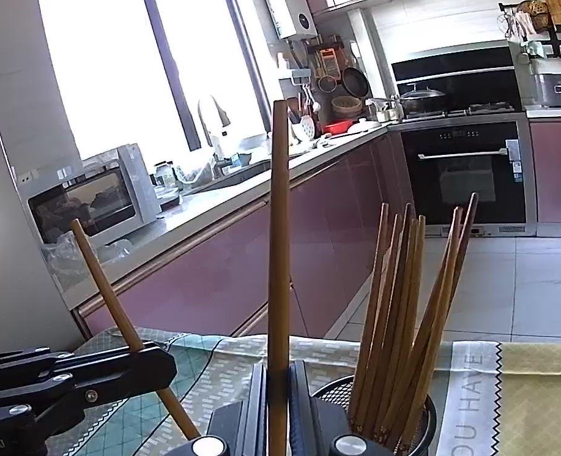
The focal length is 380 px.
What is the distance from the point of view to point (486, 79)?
83.57 inches

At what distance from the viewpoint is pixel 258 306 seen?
1.18 m

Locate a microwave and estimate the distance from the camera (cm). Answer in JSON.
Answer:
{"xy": [101, 202], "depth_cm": 93.5}

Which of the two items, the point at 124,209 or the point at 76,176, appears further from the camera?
the point at 124,209

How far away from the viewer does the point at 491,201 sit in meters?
2.08

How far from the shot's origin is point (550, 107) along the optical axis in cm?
176.2

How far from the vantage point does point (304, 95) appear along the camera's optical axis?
245.8 centimetres

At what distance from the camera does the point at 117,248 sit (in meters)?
0.79

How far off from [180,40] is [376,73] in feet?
4.83

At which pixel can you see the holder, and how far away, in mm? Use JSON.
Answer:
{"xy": [427, 418], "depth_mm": 183}

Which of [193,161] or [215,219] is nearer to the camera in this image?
[215,219]

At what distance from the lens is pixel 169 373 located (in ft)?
0.48

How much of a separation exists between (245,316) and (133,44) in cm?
144.3

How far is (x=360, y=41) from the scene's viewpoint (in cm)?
259.7

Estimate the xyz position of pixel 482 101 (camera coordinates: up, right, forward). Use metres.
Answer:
(0.894, 1.347, 2.174)

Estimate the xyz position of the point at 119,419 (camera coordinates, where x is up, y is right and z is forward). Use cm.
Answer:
(-22.9, -20.0, 38.7)

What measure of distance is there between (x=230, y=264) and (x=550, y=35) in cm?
255.5

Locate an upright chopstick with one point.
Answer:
(279, 227)

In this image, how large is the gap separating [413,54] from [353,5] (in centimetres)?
56.7

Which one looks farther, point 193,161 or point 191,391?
point 193,161
